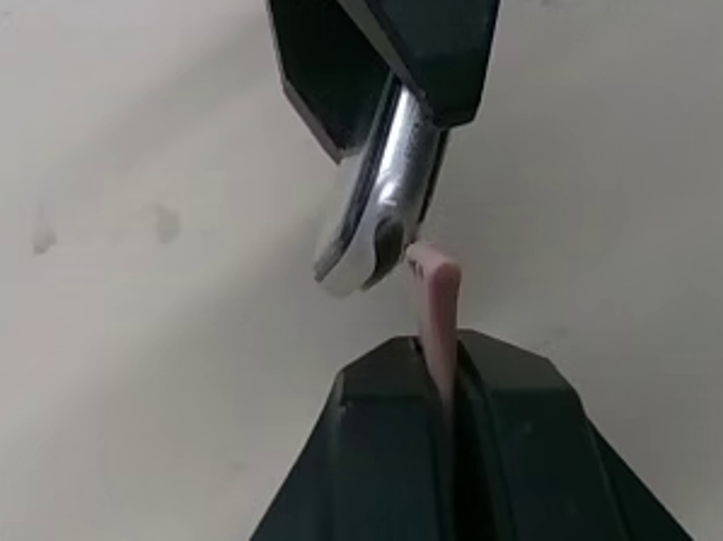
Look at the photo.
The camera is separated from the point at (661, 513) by 6.9 cm.
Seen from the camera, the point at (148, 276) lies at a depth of 27.1 cm.
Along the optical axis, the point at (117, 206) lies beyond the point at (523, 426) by 22.8 cm.
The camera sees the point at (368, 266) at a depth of 11.4 cm.
